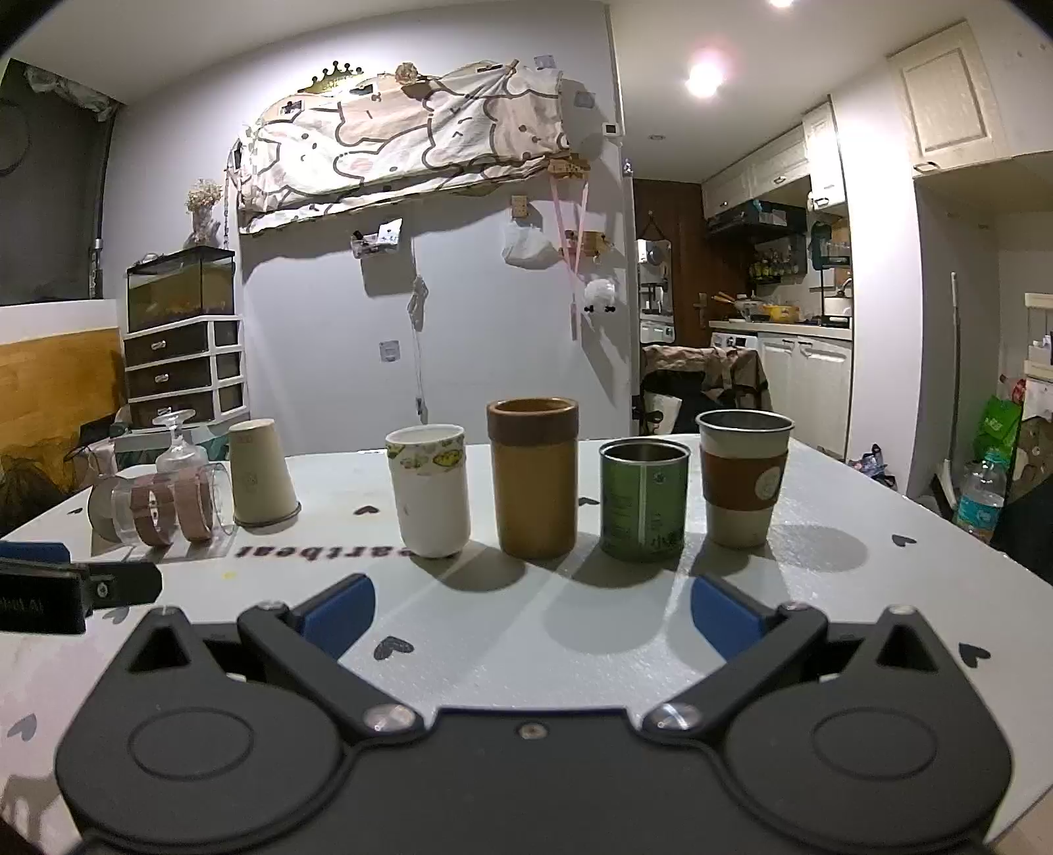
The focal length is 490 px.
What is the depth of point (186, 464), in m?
0.467
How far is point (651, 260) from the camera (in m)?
3.195
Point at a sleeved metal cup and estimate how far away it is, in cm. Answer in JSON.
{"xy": [742, 476], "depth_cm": 35.6}
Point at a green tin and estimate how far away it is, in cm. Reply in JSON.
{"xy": [643, 499], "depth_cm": 35.9}
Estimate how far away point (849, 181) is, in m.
1.458
